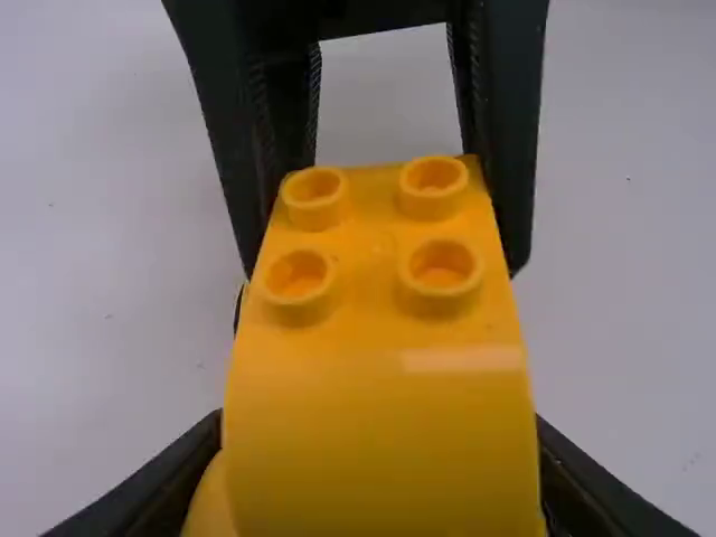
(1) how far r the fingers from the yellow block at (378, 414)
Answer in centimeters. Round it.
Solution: 5
